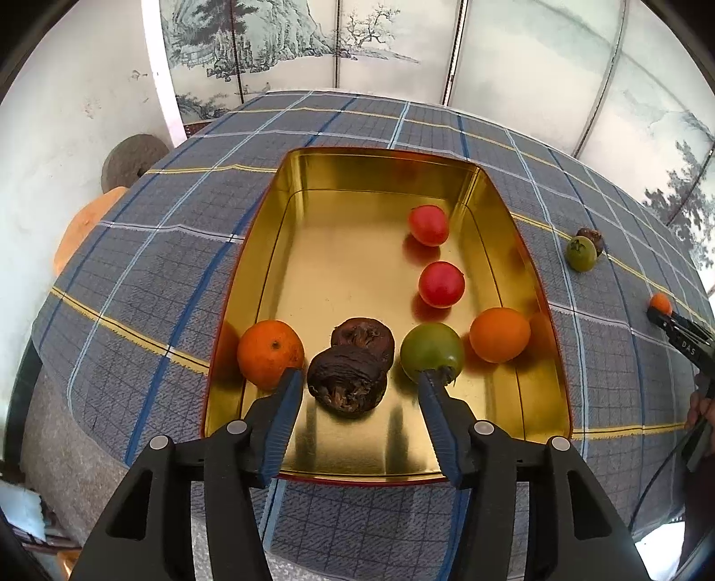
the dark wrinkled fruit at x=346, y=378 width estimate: 3.8 cm.
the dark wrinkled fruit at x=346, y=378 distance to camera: 12.1 cm.
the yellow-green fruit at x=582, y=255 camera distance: 20.2 cm.
